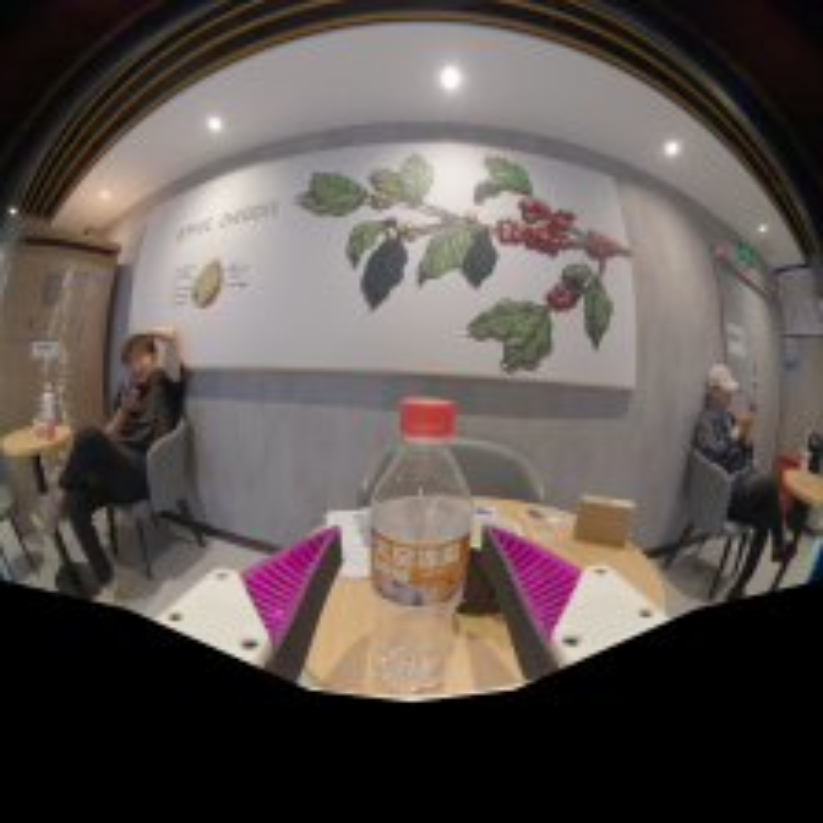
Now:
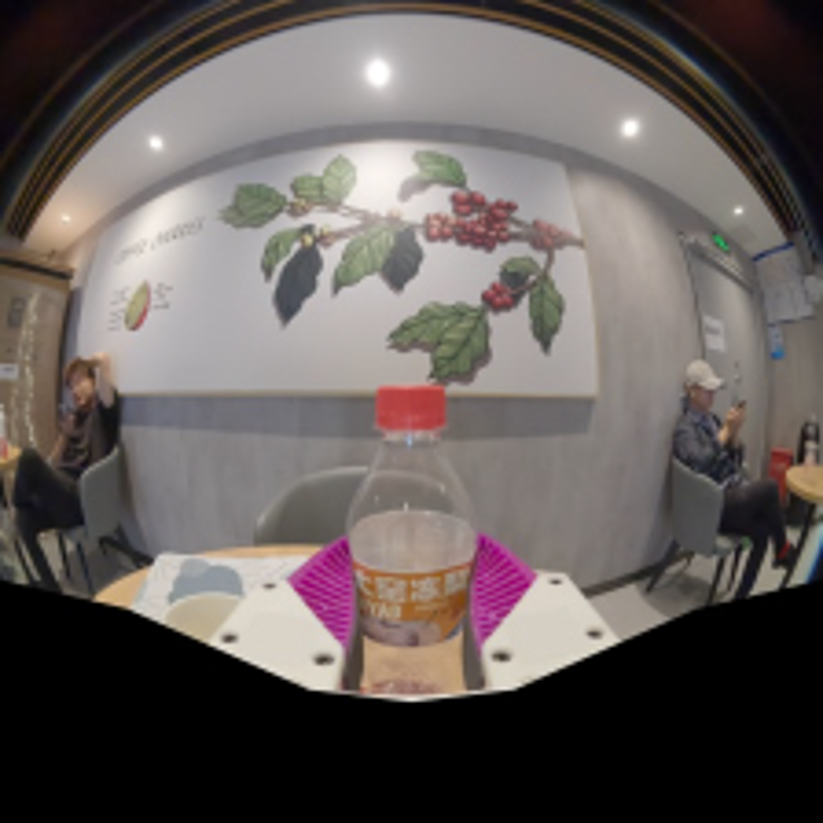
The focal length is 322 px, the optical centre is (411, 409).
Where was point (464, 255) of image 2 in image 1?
[531, 258]
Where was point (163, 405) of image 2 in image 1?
[238, 379]
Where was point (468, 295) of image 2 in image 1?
[534, 294]
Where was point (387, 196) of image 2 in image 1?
[463, 198]
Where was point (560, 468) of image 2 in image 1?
[601, 448]
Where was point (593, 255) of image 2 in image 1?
[637, 264]
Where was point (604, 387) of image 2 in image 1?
[640, 381]
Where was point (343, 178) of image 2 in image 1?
[420, 176]
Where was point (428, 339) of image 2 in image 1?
[501, 331]
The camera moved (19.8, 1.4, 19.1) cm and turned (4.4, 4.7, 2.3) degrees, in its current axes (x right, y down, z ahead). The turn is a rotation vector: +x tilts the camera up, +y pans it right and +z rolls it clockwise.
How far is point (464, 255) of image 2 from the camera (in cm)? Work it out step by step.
Match in image 1: (531, 258)
Lens distortion: too large to triangulate
Depth ~ 115.8 cm
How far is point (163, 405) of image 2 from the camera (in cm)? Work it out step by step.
Match in image 1: (238, 379)
Lens distortion: too large to triangulate
Depth ~ 120.9 cm
